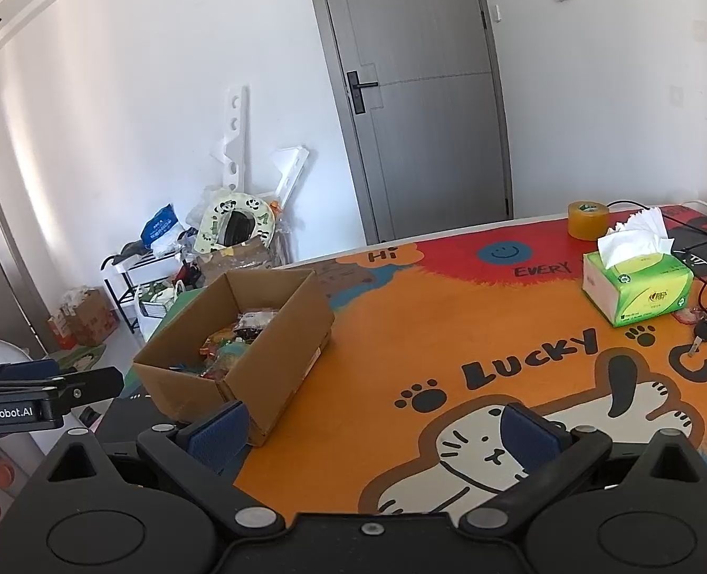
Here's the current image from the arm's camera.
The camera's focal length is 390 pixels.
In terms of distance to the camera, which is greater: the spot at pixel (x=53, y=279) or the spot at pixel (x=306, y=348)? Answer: the spot at pixel (x=53, y=279)
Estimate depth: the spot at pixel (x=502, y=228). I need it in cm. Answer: 70.1 cm
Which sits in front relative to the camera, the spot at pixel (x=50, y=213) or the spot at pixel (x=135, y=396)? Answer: the spot at pixel (x=135, y=396)
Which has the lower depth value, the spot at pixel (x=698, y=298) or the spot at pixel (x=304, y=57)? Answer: the spot at pixel (x=698, y=298)
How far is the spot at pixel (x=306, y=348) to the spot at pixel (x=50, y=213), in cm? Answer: 263.3 cm
